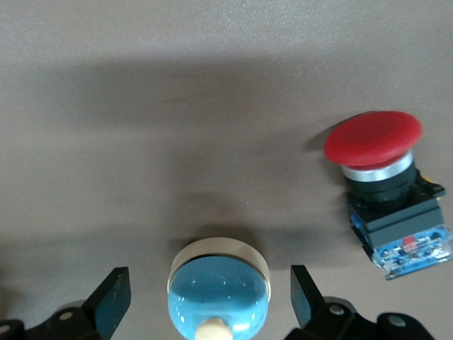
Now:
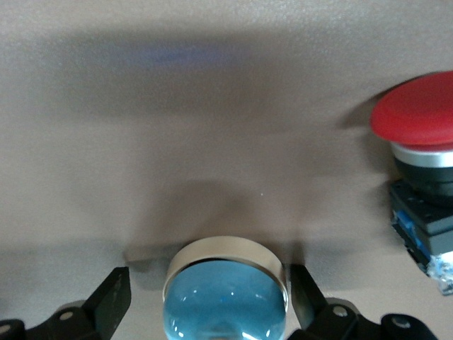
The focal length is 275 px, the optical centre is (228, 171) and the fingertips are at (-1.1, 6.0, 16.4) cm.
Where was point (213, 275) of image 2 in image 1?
[209, 268]
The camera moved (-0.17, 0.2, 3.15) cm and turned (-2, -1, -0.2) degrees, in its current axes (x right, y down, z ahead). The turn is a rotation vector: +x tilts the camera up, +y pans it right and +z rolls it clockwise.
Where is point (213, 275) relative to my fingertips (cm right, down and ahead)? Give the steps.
Same point in image 1: (209, 268)
Lens distortion: small
Corrected for the turn = (209, 268) rotated by (2, 1, 0.2) degrees = (214, 257)
Disparity in y = 257 - 275 = -18 px
Pixels from centre = 257 - 171 = 86 px
Depth = (focal length · move down - pixels from centre · move ahead) / disparity = (275 · 0.2 - 86 · 3.15) / (-18) = (55 - 270.9) / (-18) = -215.9 / (-18) = 12.0 cm
Right of the camera = (x - centre x) · depth / focal length = (213 - 228) · 12.0 / 275 = -0.7 cm
Down from the camera = (y - centre y) · depth / focal length = (275 - 171) · 12.0 / 275 = 4.5 cm
Offset = (right, down, depth) - fingertips = (-0.7, 4.5, 12.0) - (-1.1, 6.0, 16.4) = (0.4, -1.5, -4.4) cm
Between the fingers? no
